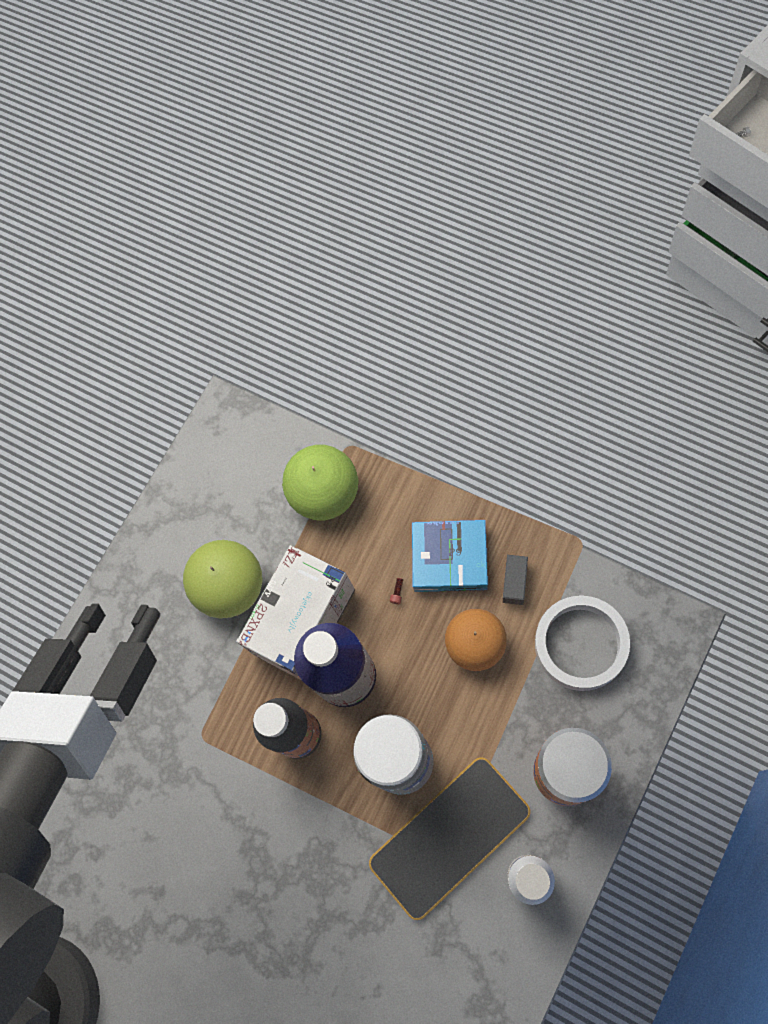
How far does the camera sit from the phone at [449, 838]?
A) 74.5 inches B) 21.6 inches C) 40.1 inches
C)

Quick one: depth of the box at [449, 556]?
A) 29.6 inches B) 42.9 inches C) 14.1 inches D) 20.4 inches
B)

Estimate the true distance between the box at [449, 556] and the phone at [449, 838].
A) 7.1 inches B) 18.2 inches C) 11.3 inches D) 29.1 inches
C)

Say which is more distant from the camera: the spot at [593, 540] or the bottle at [287, 728].
A) the spot at [593, 540] B) the bottle at [287, 728]
A)

The spot at [461, 754] is how far from the camera?
A) 80.1 inches B) 41.4 inches
B)

Please tell me the depth of the spot at [55, 456] as seen from the camera.
A) 56.7 inches B) 85.4 inches
B)

So how far away from us is the spot at [289, 688] in this picture?
A) 287.2 inches B) 80.8 inches C) 152.4 inches D) 42.9 inches
D)

Find the real distance, not the image one, between the bottle at [287, 728] and the spot at [358, 14].
A) 80.4 inches B) 38.9 inches C) 166.1 inches
A)

